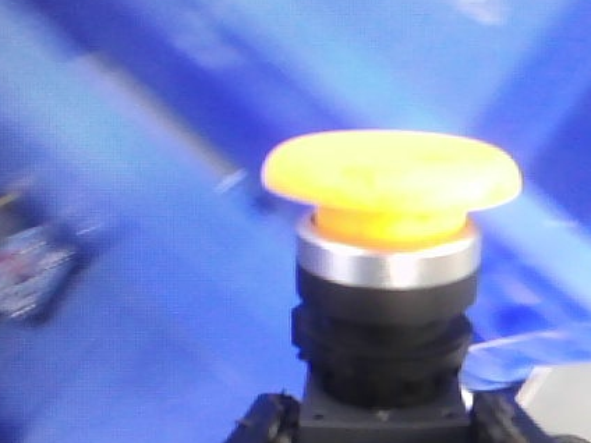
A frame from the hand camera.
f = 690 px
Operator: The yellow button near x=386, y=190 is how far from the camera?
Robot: approximately 3.9 in
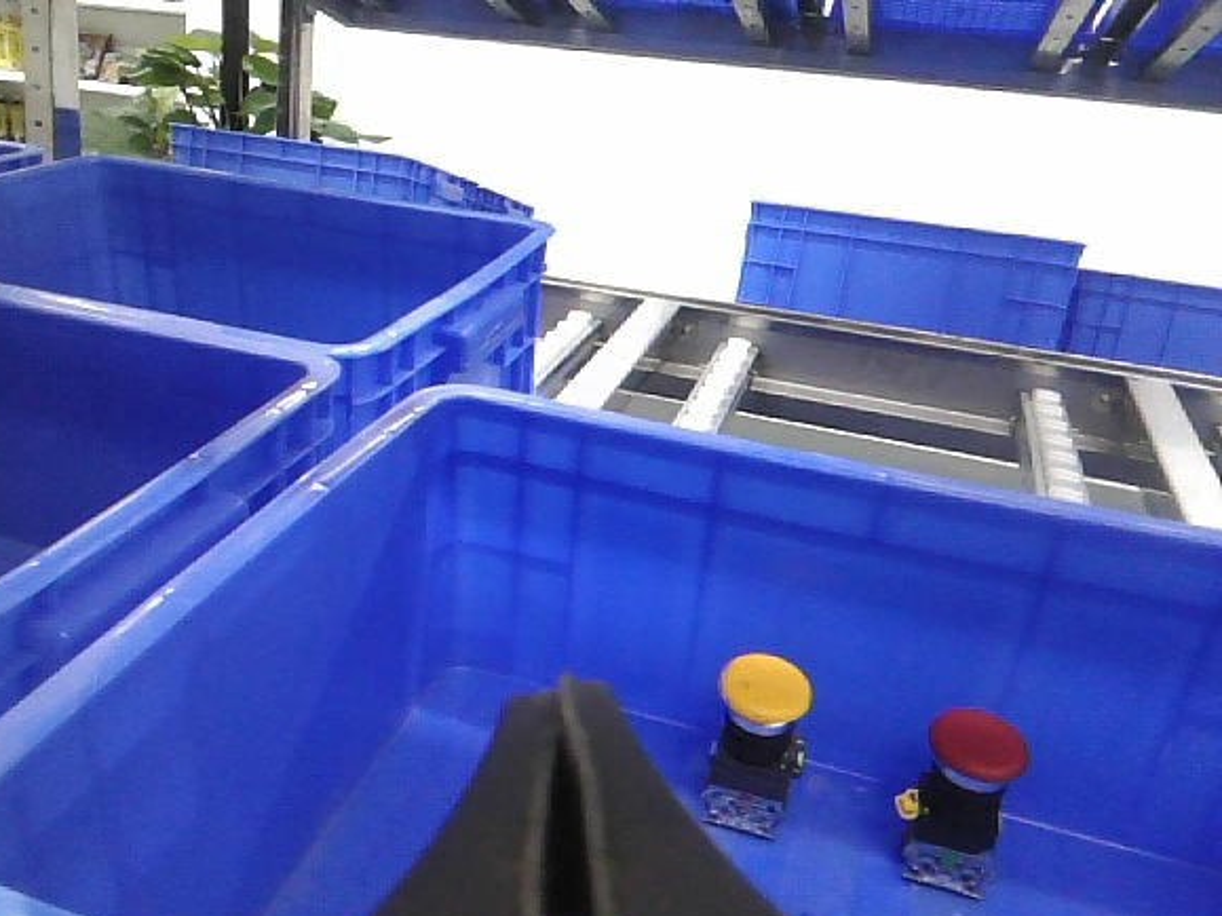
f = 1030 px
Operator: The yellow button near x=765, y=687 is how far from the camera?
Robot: approximately 16.7 in
